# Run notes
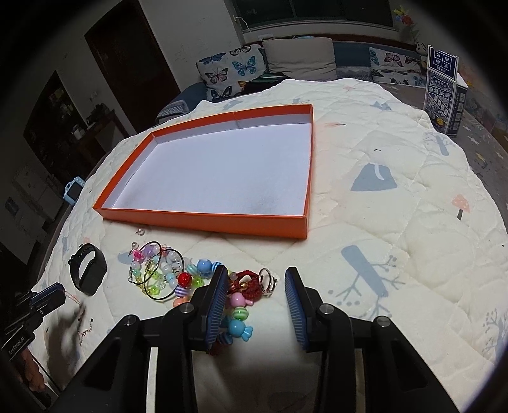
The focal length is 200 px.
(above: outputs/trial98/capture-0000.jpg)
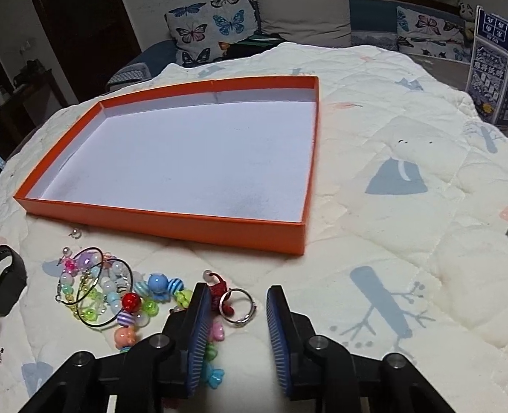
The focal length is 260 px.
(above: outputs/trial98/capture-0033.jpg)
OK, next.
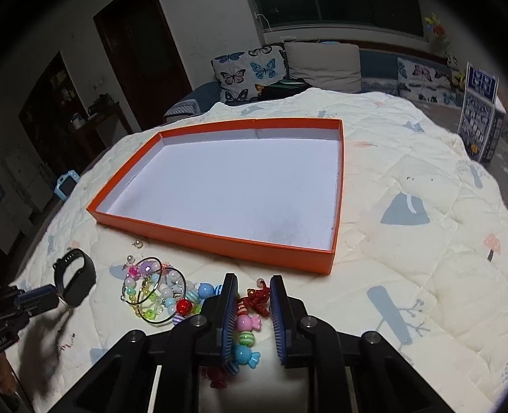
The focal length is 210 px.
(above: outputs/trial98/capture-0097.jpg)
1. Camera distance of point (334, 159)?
0.221 metres
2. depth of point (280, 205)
0.188 metres
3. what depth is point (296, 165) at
0.225 metres
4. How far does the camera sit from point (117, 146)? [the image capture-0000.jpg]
0.494 metres
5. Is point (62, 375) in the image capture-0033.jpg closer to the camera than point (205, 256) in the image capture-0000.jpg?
yes
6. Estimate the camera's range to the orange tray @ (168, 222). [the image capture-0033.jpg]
0.147 metres
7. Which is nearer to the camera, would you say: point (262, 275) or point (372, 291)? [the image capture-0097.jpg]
point (372, 291)
